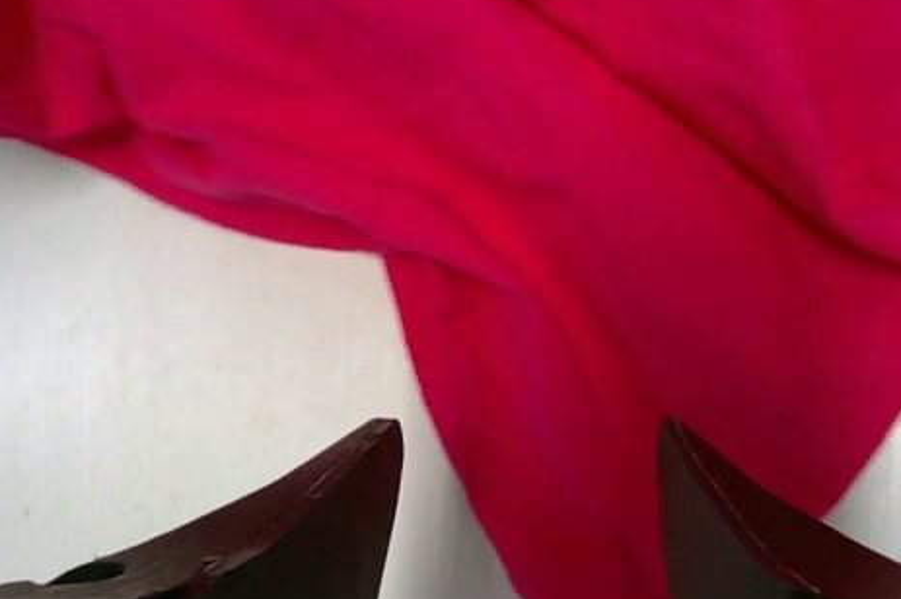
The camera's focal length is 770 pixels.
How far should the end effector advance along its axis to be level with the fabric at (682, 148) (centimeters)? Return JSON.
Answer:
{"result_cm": 6.3}
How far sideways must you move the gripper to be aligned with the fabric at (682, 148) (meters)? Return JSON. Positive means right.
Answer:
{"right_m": 0.033}
